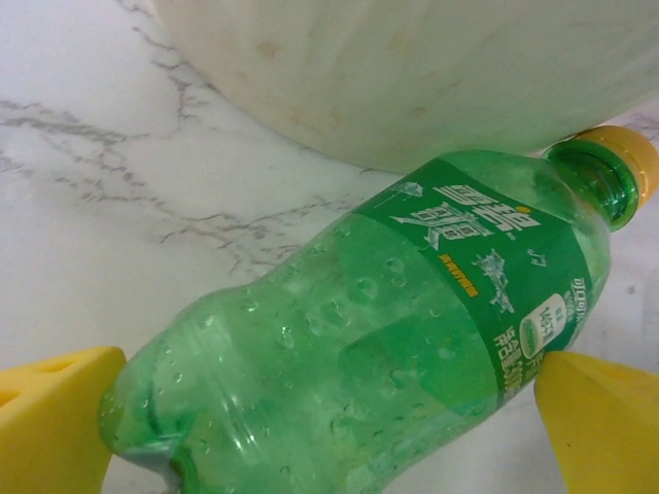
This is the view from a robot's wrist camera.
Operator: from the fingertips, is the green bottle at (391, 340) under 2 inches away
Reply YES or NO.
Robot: YES
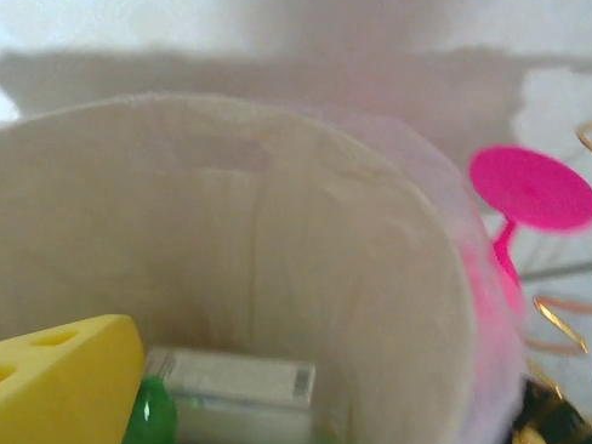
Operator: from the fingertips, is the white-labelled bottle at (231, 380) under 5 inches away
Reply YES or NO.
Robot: NO
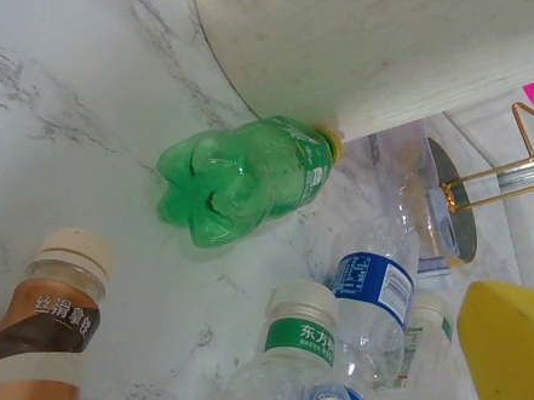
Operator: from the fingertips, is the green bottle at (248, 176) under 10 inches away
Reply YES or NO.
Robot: YES
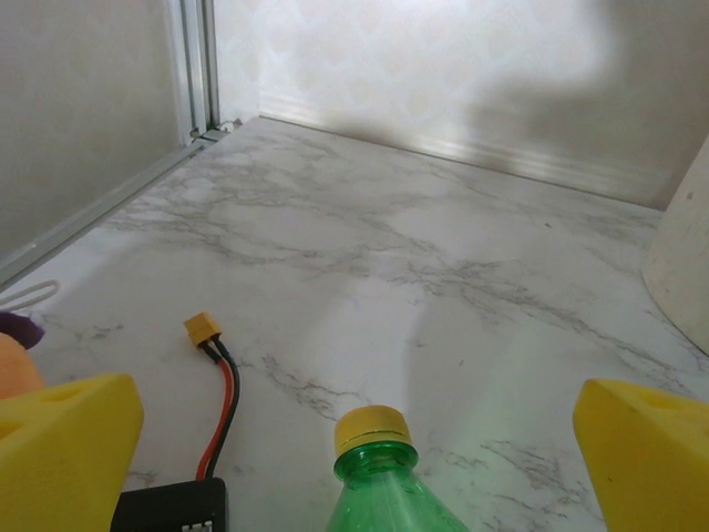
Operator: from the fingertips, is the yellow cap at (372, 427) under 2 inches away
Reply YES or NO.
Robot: NO
